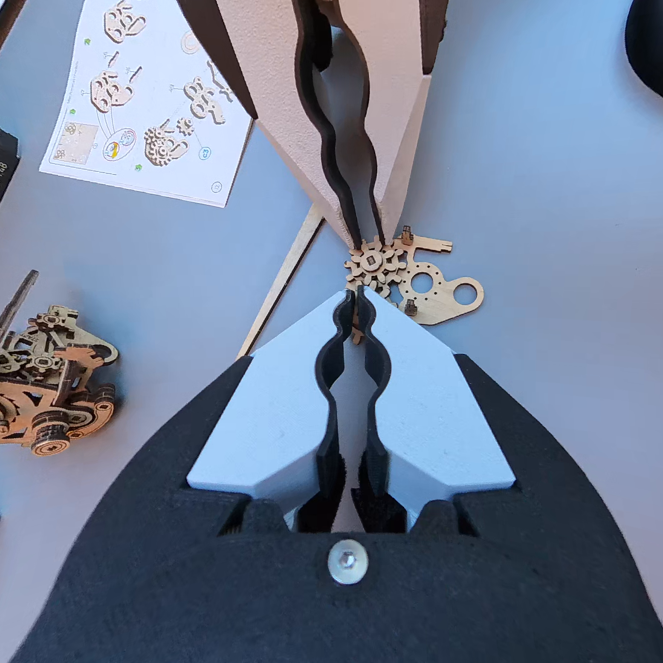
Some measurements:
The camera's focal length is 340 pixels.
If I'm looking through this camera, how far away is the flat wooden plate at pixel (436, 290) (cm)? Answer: 15.4cm
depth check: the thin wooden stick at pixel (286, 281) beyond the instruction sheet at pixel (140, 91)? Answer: no
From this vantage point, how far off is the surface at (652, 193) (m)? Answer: 0.135m
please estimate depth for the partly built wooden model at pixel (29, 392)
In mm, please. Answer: 162mm
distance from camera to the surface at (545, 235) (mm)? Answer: 145mm
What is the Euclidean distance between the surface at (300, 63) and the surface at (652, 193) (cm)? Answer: 15.4cm
